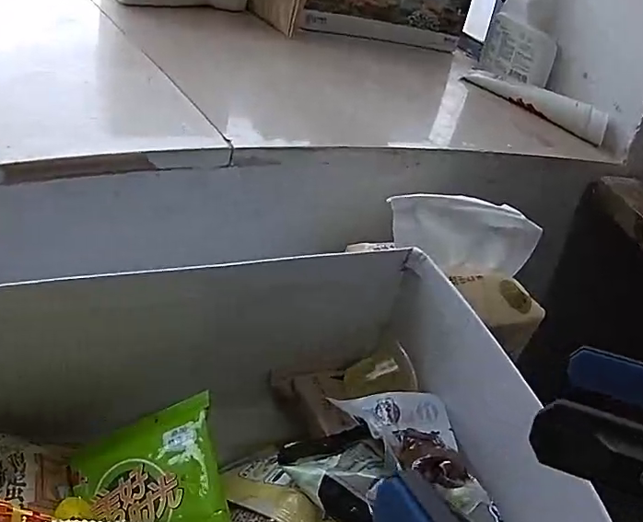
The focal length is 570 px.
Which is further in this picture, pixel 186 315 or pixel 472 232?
pixel 472 232

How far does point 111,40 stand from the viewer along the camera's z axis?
482 millimetres

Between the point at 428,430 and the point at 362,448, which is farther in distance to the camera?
the point at 428,430

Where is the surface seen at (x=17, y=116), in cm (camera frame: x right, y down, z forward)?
(-19.1, -9.9, 32.1)

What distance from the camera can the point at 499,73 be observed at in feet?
2.39

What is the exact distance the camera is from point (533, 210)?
58.8 cm

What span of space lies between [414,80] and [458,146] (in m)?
0.17

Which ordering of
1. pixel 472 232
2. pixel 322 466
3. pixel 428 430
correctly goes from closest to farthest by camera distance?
pixel 322 466
pixel 428 430
pixel 472 232

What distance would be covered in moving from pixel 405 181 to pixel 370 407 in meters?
0.21

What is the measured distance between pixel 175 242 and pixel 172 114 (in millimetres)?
89

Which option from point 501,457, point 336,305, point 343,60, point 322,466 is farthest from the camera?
point 343,60

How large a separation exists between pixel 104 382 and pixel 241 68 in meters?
0.32

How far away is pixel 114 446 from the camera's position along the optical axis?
0.24 meters

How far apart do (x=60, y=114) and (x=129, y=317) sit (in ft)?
0.54

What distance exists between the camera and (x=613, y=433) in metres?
0.14

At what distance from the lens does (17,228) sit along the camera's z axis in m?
0.29

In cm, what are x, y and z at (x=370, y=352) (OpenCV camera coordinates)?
(3.3, 5.7, 35.8)

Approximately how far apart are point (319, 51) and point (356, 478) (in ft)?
1.61

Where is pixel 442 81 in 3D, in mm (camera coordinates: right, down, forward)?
(155, -212, 649)

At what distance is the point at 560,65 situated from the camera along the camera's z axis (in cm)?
70.7

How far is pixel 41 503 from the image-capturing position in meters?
0.21

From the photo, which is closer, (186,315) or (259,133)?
(186,315)

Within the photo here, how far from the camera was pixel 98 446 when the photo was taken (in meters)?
0.24
